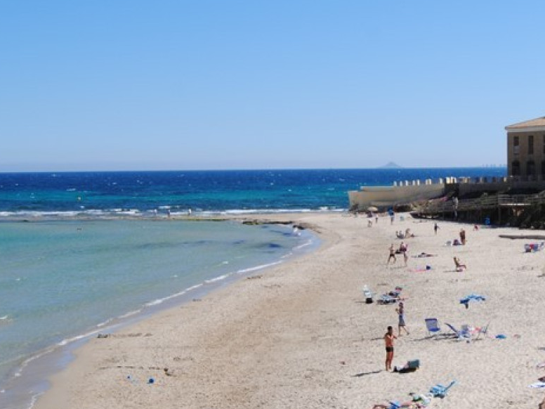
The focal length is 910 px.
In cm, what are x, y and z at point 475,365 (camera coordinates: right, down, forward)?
(432, 345, 1905)

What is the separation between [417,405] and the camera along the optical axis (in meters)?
16.0

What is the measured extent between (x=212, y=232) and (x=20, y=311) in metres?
34.9

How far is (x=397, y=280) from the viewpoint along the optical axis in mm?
35525

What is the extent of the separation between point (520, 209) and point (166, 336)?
32.3 metres

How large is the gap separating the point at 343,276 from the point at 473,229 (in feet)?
55.4

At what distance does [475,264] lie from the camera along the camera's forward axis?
1483 inches

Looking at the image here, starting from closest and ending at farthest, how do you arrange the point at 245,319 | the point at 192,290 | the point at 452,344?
the point at 452,344, the point at 245,319, the point at 192,290

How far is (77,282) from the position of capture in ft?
128

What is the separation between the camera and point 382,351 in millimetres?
21902

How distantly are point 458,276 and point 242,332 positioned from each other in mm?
11668

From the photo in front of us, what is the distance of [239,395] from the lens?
19098mm

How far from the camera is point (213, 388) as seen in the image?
65.2ft

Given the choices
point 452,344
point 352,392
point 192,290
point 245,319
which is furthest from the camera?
point 192,290

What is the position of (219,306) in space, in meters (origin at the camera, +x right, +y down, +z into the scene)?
(-1.69, 3.40, 30.83)

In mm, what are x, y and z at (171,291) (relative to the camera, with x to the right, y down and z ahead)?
(-3750, 3354, 35777)

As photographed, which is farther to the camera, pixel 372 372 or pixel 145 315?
pixel 145 315

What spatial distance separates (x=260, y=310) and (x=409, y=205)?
3928cm

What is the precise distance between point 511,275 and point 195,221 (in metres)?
46.5

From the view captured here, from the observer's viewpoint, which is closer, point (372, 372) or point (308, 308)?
point (372, 372)

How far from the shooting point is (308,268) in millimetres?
40334

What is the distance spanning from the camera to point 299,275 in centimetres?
3832
